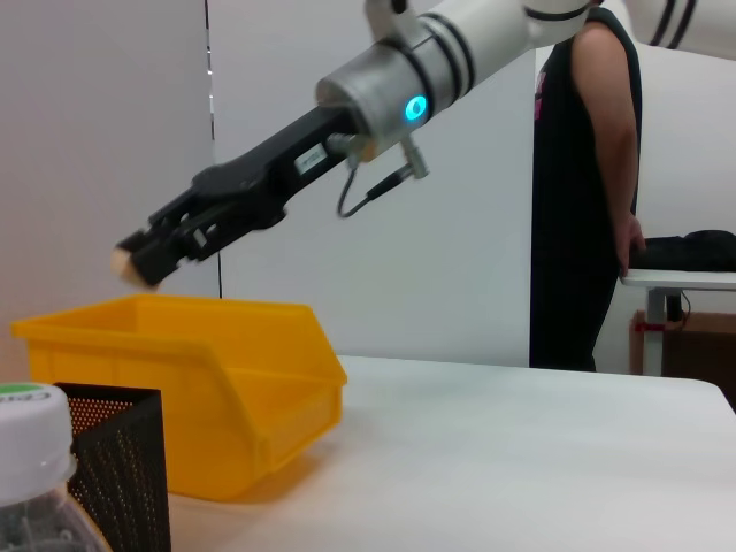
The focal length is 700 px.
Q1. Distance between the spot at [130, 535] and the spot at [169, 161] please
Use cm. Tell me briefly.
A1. Going straight from the spot at [130, 535] to the spot at [169, 161] covers 52.5 centimeters.

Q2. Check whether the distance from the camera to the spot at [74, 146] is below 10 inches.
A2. no

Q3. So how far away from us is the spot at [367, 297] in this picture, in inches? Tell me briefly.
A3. The estimated depth of the spot at [367, 297] from the camera is 35.2 inches.

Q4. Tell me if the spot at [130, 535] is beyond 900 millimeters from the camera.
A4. no

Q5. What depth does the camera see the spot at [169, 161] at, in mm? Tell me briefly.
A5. Measured from the camera, the spot at [169, 161] is 811 millimeters away.

